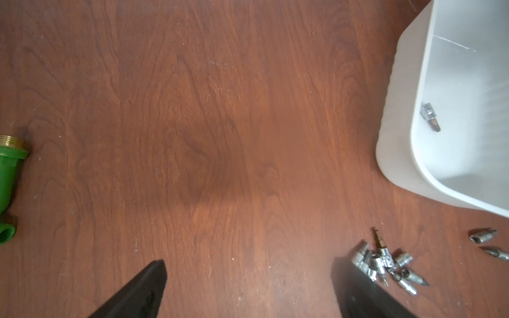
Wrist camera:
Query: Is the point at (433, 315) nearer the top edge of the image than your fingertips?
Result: No
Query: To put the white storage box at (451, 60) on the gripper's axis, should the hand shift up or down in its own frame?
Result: Up
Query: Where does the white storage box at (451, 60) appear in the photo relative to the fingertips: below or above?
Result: Above
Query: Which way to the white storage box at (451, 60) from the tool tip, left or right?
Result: Right
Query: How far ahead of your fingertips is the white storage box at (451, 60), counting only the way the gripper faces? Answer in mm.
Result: Approximately 234 mm
